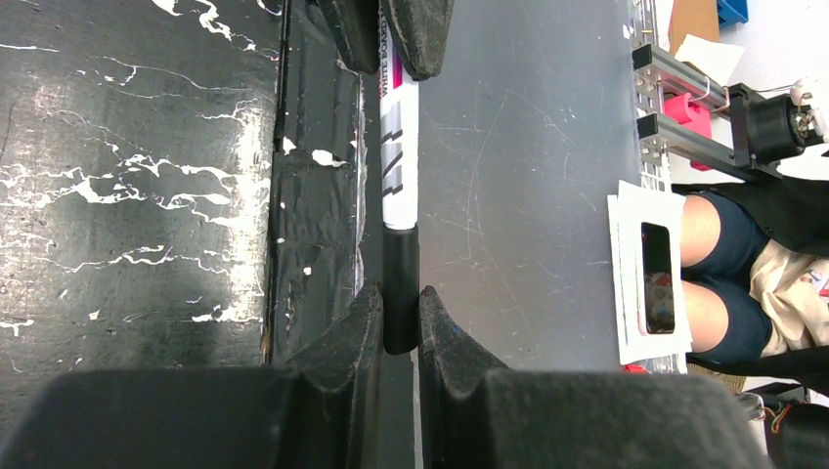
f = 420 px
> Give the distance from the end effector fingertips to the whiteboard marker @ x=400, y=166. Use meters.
0.052
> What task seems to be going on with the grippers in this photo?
A marker seems to be being handed over from one gripper to another.
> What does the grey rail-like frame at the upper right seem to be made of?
It seems to be made of metal.
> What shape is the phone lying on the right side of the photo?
A rectangle with rounded corners
